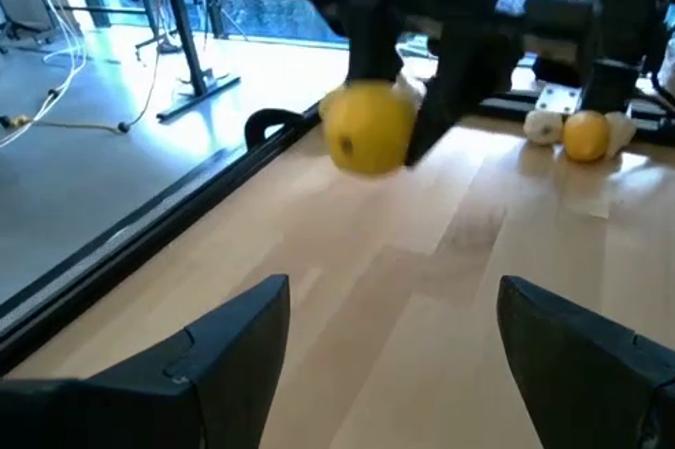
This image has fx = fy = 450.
> How far is it, along the gripper's heading, from the fingertips to the yellow lemon at (368,118)?
(a) 79 millimetres
(b) 125 millimetres
(b)
> vertical offset of the yellow lemon at (368,118) from the tool axis in the gripper frame?
(a) up: 28 millimetres
(b) down: 28 millimetres
(a)
> Where does the yellow lemon at (368,118) sit laterally compared with the fingertips? Answer in millimeters.
left: 4 millimetres
